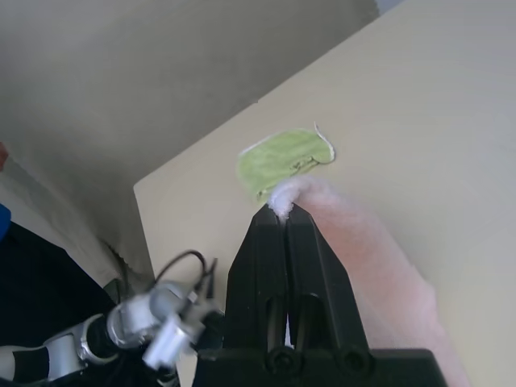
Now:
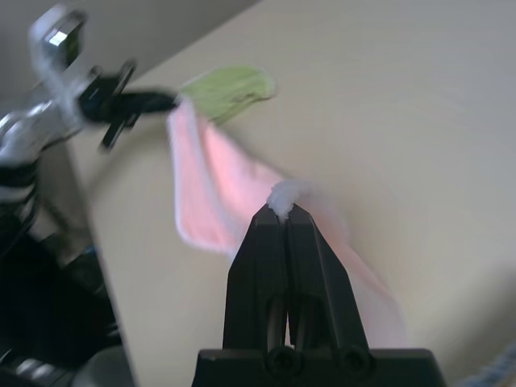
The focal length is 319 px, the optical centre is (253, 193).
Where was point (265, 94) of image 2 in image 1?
[324, 160]
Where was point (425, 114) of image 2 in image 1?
[511, 184]
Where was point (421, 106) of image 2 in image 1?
[505, 175]
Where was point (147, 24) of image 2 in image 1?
[206, 86]
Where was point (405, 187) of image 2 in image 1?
[494, 271]
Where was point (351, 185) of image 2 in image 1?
[428, 264]
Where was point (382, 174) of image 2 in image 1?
[465, 254]
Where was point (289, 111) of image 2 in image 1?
[353, 179]
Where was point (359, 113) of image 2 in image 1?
[431, 182]
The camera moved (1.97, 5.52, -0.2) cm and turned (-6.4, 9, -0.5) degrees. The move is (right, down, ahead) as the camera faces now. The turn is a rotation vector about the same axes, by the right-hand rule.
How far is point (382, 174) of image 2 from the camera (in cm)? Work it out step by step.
In image 1: (465, 254)
Lens distortion: small
With the camera's turn undone = (465, 254) rotated by (6.4, -9, 0.5) degrees = (396, 216)
Parallax in y = 216 - 174 = 42 px
Pixels from centre = 216 - 193 = 23 px
Depth = (focal length * move down - pixels from centre * move ahead) / parallax = (319 * 5.52 - 23 * (-0.2)) / 42 = (1760.88 - (-4.6)) / 42 = 1765.48 / 42 = 42.0 cm
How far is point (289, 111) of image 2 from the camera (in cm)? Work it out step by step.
In image 1: (353, 179)
Lens distortion: small
With the camera's turn undone = (353, 179) rotated by (6.4, -9, 0.5) degrees = (301, 145)
Parallax in y = 145 - 111 = 34 px
Pixels from centre = 145 - 193 = -48 px
Depth = (focal length * move down - pixels from centre * move ahead) / parallax = (319 * 5.52 - (-48) * (-0.2)) / 34 = (1760.88 - 9.6) / 34 = 1751.28 / 34 = 51.5 cm
